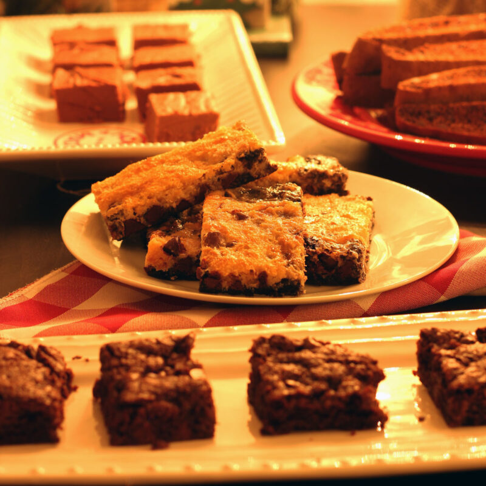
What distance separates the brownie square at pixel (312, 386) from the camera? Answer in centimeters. ~40.2 centimeters.
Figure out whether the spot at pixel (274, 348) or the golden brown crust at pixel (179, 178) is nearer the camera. The spot at pixel (274, 348).
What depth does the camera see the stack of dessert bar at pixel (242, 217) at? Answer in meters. ~0.497 meters.
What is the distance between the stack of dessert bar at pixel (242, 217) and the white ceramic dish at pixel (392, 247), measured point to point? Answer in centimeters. ~8.4 centimeters.
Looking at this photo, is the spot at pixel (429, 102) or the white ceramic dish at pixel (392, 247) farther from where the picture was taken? The spot at pixel (429, 102).
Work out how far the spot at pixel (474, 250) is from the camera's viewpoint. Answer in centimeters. ~52.2 centimeters.
